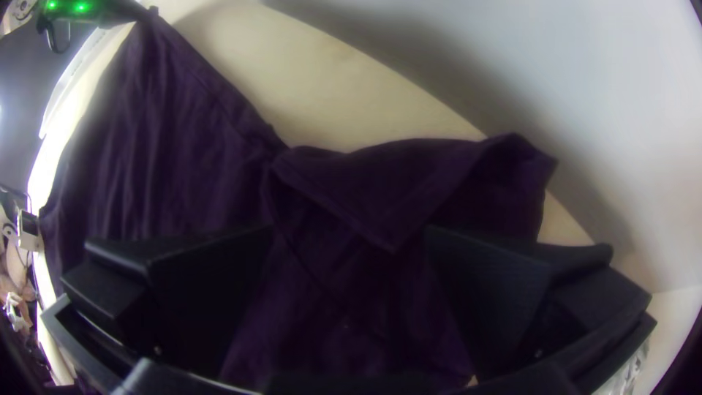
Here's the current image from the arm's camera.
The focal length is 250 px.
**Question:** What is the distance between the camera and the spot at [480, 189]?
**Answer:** 15.5 centimeters.

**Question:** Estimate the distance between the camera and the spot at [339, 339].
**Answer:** 13.5 centimeters.

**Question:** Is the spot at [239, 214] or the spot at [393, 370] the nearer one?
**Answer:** The spot at [393, 370].

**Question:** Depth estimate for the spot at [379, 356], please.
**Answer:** 13.0 centimeters.

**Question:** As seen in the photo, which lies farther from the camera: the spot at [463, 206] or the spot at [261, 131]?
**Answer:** The spot at [261, 131].

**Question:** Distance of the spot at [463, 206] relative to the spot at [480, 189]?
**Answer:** 1.8 centimeters.

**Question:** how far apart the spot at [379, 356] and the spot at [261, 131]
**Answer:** 18.7 centimeters.

